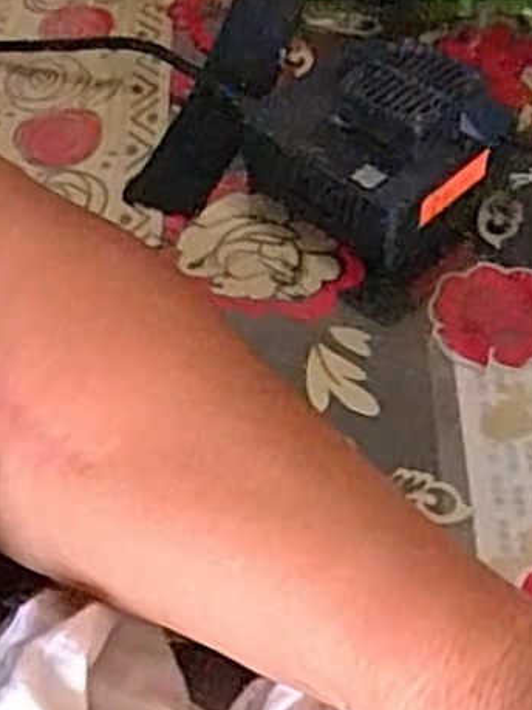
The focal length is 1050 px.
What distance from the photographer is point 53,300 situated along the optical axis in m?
0.28

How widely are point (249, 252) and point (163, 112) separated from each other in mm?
91

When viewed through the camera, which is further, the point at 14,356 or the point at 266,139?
the point at 266,139

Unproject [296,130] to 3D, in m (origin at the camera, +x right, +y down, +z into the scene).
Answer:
(0.012, -0.090, 0.415)

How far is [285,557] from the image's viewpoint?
238 millimetres

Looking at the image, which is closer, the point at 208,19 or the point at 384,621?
the point at 384,621

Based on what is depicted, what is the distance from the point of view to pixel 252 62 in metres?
0.46

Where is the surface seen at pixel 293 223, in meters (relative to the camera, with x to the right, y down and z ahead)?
(0.010, -0.050, 0.397)

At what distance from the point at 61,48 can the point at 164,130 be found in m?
0.07

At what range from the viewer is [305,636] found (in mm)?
235

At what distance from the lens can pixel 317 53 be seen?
18.13 inches

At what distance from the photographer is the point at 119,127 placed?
17.15 inches

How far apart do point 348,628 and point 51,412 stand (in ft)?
0.30

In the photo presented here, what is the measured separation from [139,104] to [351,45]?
0.319 ft

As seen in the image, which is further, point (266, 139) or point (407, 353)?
point (266, 139)

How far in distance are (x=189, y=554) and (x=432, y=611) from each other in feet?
0.19

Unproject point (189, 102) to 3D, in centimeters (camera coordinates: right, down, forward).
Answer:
(-3.3, -10.8, 44.3)

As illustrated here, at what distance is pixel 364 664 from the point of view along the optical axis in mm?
225

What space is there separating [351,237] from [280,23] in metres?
0.14

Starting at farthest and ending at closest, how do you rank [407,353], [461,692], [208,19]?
[208,19] > [407,353] > [461,692]

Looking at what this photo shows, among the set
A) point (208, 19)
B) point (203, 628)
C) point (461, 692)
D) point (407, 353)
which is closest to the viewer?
point (461, 692)

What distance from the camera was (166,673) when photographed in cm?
28.9

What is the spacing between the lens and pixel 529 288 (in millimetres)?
373
